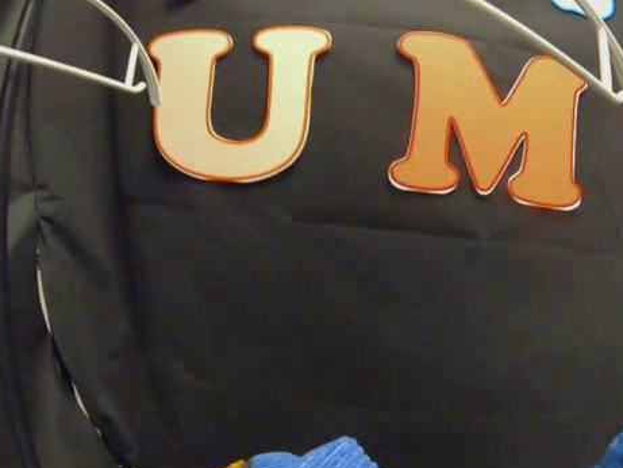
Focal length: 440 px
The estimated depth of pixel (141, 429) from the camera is 783 millimeters.
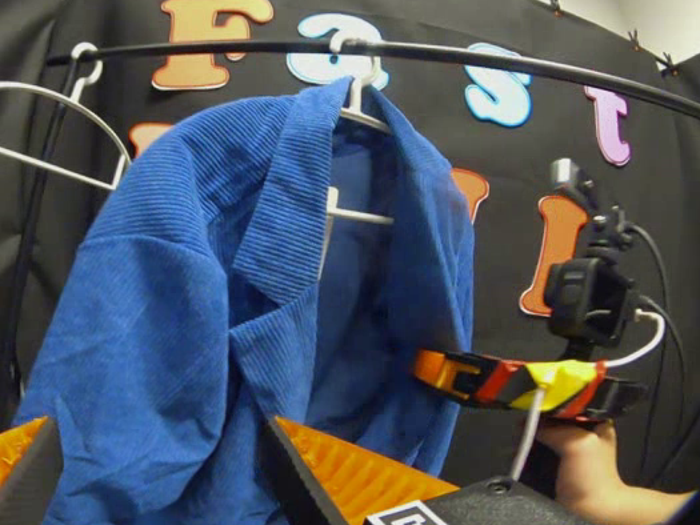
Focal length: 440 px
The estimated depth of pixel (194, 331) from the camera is 235 millimeters.
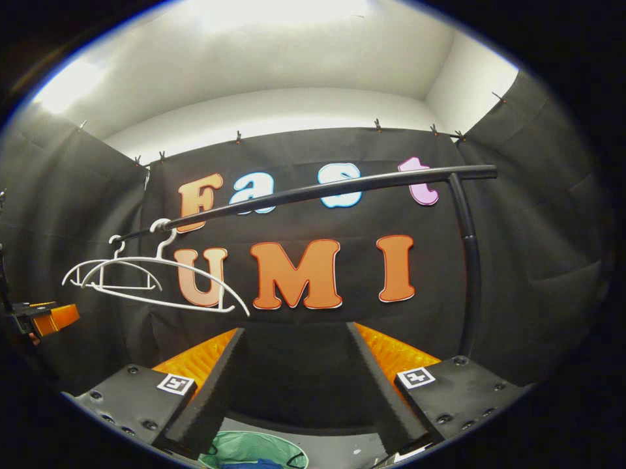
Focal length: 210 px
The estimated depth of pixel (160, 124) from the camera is 1658 millimeters.
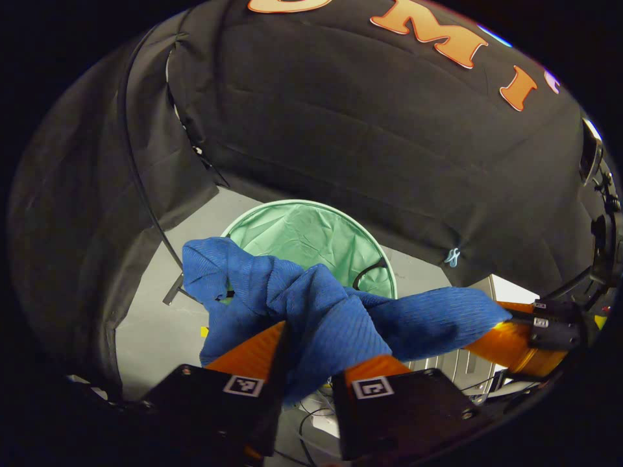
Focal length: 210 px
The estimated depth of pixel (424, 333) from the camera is 117 millimeters.
